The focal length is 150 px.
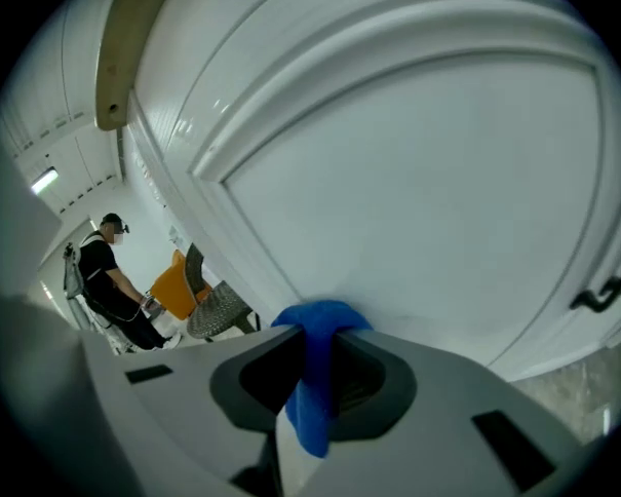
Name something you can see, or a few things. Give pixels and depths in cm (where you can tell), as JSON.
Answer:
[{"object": "black handle", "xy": [607, 285]}, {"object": "blue cloth", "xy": [316, 385], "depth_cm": 9.1}, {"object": "white panelled cabinet door", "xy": [420, 194], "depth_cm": 4.4}]

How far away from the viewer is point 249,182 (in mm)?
70

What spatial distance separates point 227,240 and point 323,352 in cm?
10.5

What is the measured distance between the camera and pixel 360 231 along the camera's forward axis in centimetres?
6.4

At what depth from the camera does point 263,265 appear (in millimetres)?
110

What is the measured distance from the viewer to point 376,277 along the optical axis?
77 millimetres

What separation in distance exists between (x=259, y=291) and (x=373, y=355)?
11.3 centimetres

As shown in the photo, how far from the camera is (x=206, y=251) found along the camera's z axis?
0.444 ft

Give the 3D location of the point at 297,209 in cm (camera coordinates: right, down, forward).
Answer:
(-0.6, -1.8, 7.0)

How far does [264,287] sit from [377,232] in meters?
0.106

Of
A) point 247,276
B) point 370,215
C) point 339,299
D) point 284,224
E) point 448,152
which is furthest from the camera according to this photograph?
point 247,276

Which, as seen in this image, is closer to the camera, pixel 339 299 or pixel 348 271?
pixel 348 271

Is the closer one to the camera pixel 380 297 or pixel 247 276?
pixel 380 297

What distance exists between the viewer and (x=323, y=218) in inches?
2.63

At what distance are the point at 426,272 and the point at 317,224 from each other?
0.057 m

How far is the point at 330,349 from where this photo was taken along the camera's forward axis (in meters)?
0.093

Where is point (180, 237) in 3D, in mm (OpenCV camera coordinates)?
(-763, -64, 760)

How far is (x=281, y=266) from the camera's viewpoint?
0.104 metres
